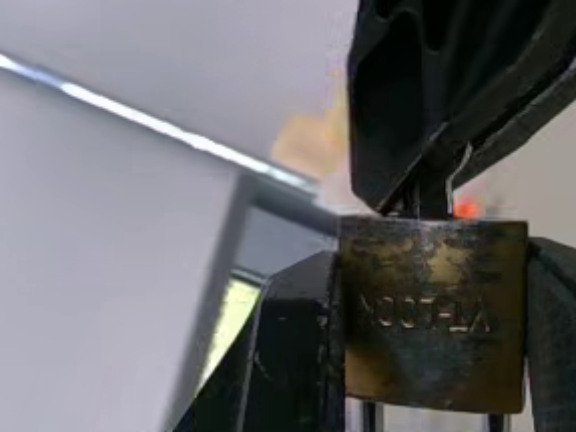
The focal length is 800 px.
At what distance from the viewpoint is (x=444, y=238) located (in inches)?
3.73

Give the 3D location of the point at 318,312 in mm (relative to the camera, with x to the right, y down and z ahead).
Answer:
(3, 10, 80)

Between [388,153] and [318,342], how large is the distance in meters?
0.03

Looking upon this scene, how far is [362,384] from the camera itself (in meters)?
0.10

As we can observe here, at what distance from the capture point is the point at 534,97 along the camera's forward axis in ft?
0.29

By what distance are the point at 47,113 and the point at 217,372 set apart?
3.126 ft

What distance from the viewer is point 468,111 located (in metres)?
0.09

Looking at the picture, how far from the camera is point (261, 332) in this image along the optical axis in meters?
0.08

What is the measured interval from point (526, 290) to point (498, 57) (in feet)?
0.10

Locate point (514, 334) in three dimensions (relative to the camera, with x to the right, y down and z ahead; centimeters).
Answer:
(2.8, 1.5, 9.5)

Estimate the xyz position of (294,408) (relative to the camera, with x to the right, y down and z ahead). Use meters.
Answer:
(0.001, 0.016, 0.067)

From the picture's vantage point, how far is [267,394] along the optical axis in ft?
0.23

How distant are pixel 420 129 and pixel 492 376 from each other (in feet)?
0.11

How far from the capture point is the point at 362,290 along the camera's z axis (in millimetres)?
100

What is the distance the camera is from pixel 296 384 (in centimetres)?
6.9

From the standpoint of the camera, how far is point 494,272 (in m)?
0.09

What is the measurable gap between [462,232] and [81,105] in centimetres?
93.9

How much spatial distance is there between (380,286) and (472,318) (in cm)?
1.2
